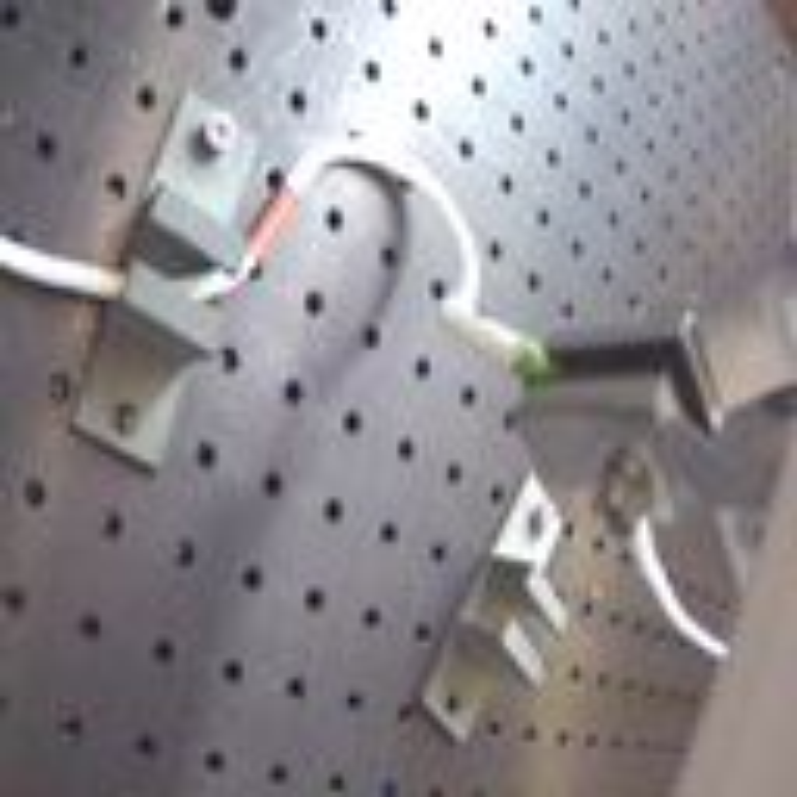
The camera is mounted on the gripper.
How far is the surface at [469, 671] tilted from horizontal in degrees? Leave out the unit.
1

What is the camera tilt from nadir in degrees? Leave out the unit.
35

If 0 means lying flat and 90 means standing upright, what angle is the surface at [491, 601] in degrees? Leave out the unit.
90

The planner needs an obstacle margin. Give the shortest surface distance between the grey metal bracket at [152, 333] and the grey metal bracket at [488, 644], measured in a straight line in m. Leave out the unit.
0.12

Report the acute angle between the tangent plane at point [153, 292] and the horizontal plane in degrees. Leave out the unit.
6

